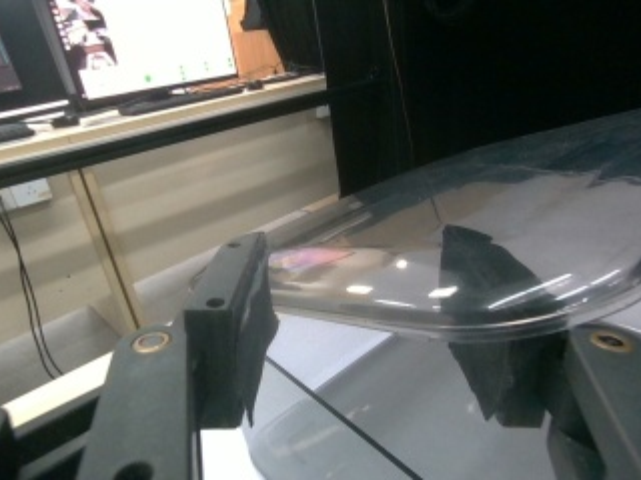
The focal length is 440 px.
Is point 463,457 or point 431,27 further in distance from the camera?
point 431,27

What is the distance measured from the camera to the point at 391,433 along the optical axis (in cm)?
23.1

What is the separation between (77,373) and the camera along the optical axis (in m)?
0.351

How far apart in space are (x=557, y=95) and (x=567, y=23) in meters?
0.177

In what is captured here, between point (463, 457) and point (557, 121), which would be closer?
point (463, 457)

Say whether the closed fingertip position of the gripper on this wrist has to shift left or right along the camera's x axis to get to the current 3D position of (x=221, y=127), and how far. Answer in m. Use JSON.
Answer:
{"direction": "left", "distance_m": 0.252}

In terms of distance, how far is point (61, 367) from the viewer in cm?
142.3

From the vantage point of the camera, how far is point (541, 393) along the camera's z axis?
0.076m

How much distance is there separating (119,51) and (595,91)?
1.468 metres

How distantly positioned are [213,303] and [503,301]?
0.051m

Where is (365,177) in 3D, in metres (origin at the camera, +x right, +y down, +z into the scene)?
(0.153, -0.216, 1.494)

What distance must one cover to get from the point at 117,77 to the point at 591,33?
1442mm

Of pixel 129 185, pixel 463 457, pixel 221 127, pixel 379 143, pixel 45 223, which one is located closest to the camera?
pixel 463 457

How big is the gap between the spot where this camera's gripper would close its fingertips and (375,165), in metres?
1.421

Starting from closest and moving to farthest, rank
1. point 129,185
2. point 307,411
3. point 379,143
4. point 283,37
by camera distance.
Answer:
1. point 307,411
2. point 129,185
3. point 379,143
4. point 283,37

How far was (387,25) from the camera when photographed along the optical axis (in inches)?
50.66

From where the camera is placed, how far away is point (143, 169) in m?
1.341

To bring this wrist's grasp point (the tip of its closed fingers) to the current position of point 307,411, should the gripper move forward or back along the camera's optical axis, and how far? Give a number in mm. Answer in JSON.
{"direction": "forward", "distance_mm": 138}

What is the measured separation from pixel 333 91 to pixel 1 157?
0.878 m

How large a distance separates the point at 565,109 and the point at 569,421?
4.376 ft

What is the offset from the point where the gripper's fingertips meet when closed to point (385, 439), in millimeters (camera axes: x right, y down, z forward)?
(26, 97, 115)

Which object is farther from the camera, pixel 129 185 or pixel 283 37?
pixel 283 37

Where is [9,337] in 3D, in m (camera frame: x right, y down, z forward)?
(-0.857, 0.267, 1.172)

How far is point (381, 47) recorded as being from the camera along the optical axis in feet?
4.351

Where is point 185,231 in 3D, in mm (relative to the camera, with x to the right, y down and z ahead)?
(-466, -31, 1489)

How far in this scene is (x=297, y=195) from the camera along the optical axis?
176.8 centimetres

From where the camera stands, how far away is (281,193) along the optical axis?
5.622 feet
